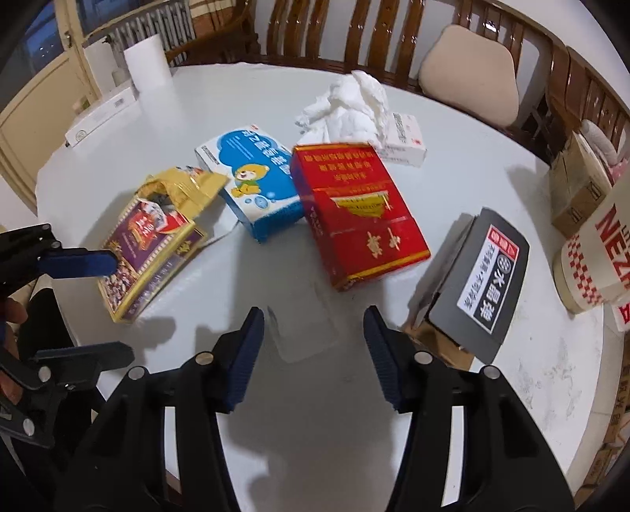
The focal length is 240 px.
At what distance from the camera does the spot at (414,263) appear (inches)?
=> 4.9in.
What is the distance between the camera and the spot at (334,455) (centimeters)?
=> 9.5cm.
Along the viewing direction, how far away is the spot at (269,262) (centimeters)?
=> 15.0cm.
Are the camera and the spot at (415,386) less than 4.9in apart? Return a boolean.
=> True
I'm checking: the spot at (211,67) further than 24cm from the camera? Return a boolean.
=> True
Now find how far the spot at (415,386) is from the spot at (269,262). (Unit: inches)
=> 4.4in.
